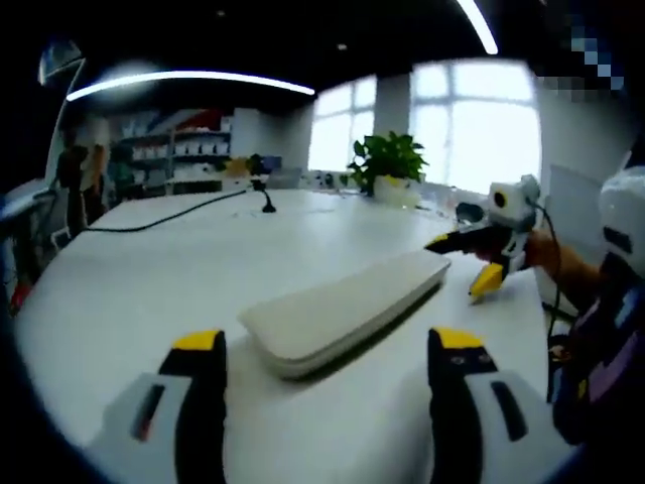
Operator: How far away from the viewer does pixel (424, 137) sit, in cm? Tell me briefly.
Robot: Around 226.8 cm.
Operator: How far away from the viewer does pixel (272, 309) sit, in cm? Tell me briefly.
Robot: Around 12.6 cm.
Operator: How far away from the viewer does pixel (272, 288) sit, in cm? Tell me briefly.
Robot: Around 19.5 cm.
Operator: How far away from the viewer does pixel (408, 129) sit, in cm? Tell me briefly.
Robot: Around 240.2 cm.
